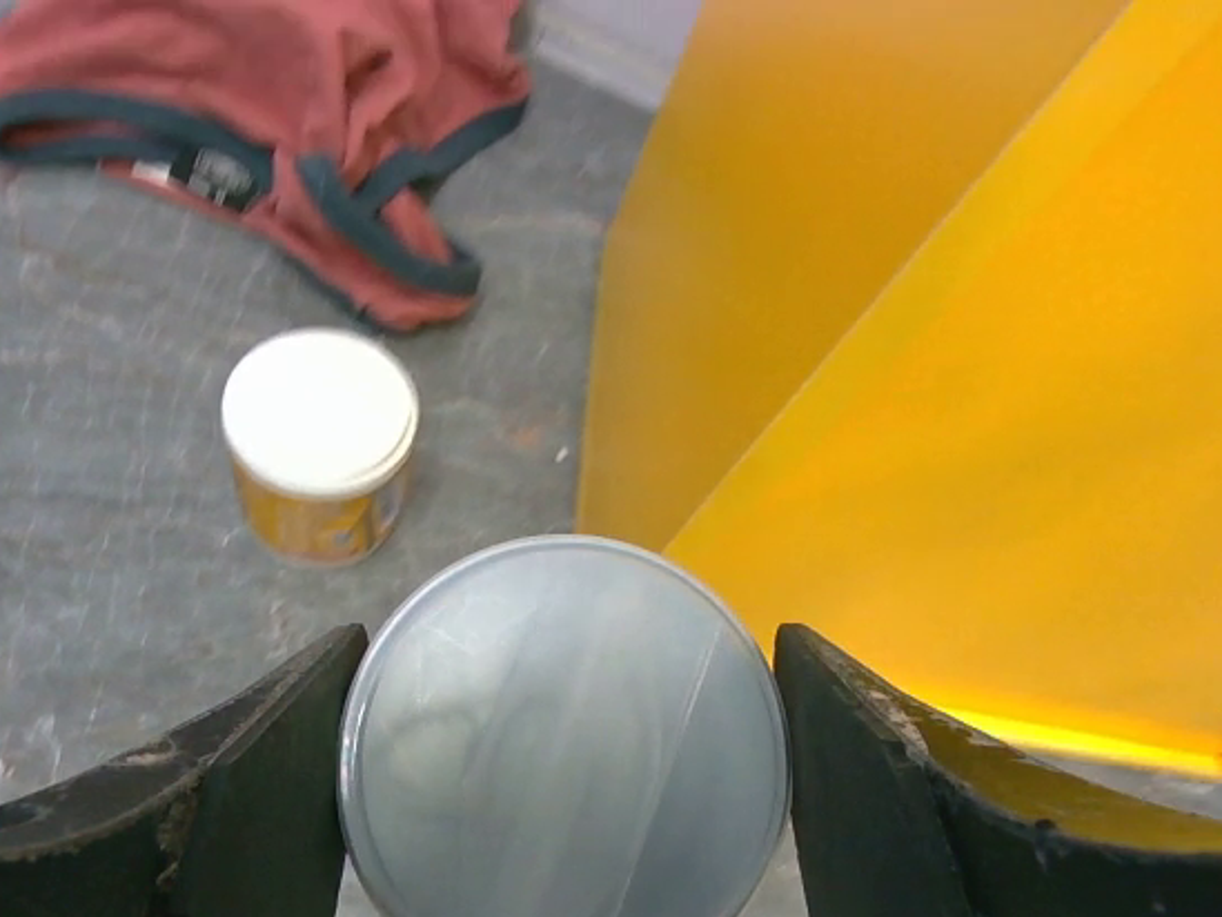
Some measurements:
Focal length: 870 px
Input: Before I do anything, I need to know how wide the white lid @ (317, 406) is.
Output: 65 mm
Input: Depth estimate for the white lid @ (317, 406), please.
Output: 304 mm
